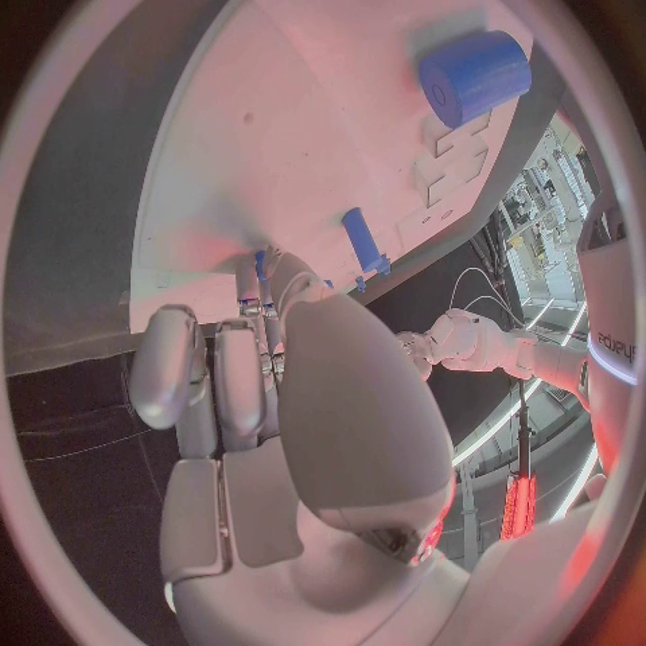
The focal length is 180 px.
Q1. Based on this photo, what's the distance between the peg near (361, 242) and point (211, 265) in inches? Answer "n/a" if you can't see it.
A1. 4.4

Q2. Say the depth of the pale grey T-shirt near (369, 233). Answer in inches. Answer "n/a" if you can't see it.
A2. n/a

Q3. The board near (310, 121) — depth in inches? Answer "n/a" if you can't see it.
A3. 2.5

